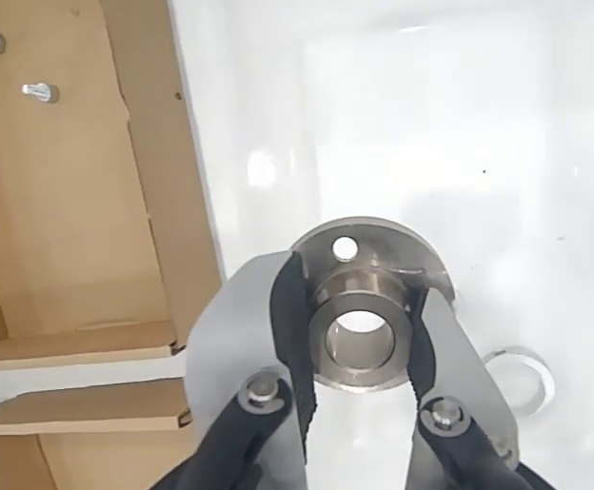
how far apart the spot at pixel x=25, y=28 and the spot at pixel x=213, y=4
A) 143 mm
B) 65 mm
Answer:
A)
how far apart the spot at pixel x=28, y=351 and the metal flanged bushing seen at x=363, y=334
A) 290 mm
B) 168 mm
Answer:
A)
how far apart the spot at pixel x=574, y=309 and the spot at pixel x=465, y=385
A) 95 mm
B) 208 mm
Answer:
B)
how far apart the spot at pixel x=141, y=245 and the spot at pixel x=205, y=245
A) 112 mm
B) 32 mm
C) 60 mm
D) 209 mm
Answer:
C)
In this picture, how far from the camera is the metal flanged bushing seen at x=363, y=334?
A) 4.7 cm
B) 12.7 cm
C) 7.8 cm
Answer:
B)
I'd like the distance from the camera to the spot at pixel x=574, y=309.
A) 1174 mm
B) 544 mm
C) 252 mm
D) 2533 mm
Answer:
C)
